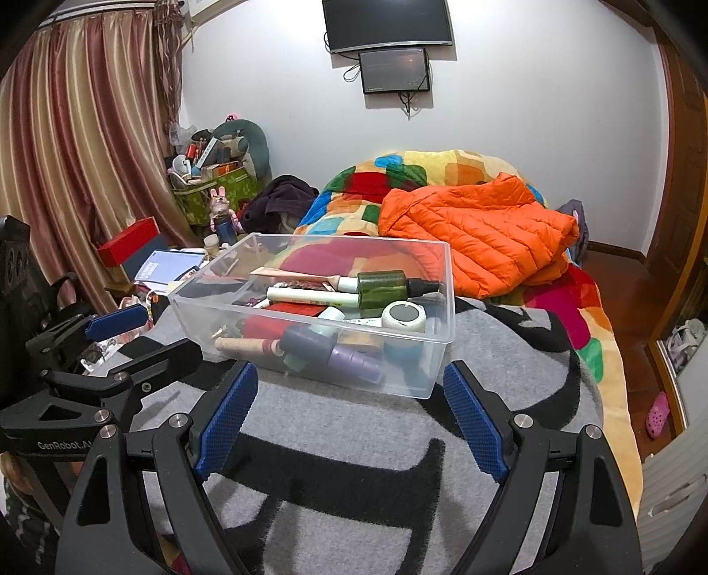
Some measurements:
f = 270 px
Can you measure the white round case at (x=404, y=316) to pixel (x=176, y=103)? ~2435 mm
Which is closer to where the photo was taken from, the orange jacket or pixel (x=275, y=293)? I'd say pixel (x=275, y=293).
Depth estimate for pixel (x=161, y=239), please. The camera is 1011 mm from pixel (x=161, y=239).
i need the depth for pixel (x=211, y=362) That's 256 mm.
